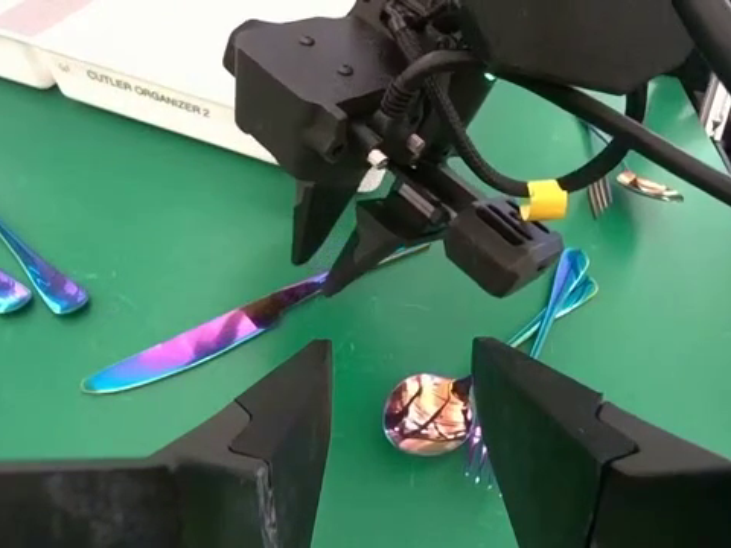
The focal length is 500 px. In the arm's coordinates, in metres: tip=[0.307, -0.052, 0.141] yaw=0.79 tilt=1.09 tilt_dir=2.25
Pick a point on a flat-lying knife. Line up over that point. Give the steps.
Flat-lying knife: at (201, 343)
Where the gripper would land: (315, 543)
Gap right in the image ≈ -0.070 m
Gap up in the image ≈ 0.098 m
Image right, in the arm's axes = (cos(yaw), sin(yaw)) = (cos(0.79), sin(0.79)) = (0.704, 0.710)
Image up, in the arm's axes = (-sin(yaw), cos(yaw)) = (-0.710, 0.704)
Move = gap right × image right + gap up × image up = -0.070 × (0.704, 0.710) + 0.098 × (-0.710, 0.704) = (-0.119, 0.019) m
Target = tip + move = (0.307, -0.052) + (-0.119, 0.019) = (0.188, -0.033) m
Distance to move = √((-0.119)² + 0.019²) = 0.121 m
Lined up to begin with (within 0.02 m)? 0.121 ≥ 0.02, so no
